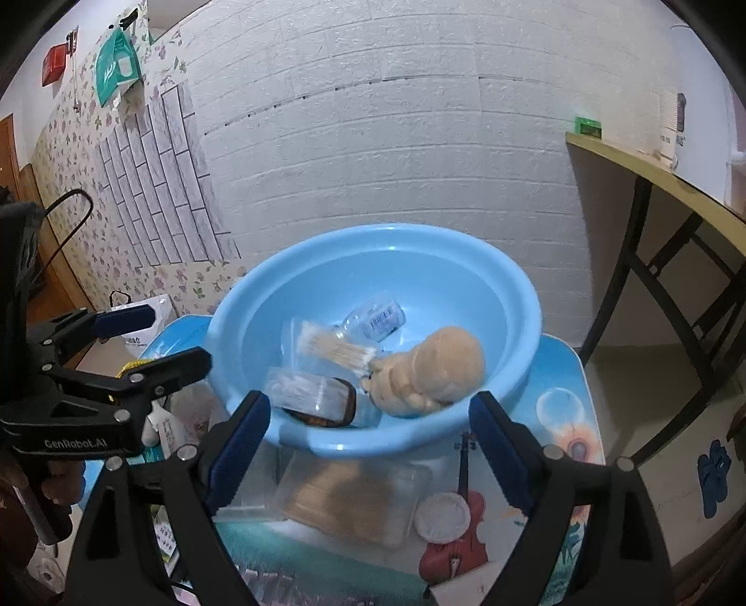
Which 3D move takes the beige plush toy seen at (423, 379) to the bottle seen at (379, 316), stated as camera left/right, up/down and forward/back distances? (in millimetres) A rough figure will do. Use signs: + is right and down and forward. Answer in JSON. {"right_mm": -20, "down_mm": -33, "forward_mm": 125}
Is the bottle seen at (379, 316) too wide for a parallel gripper with a 90 mm stroke? Answer in JSON. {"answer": false}
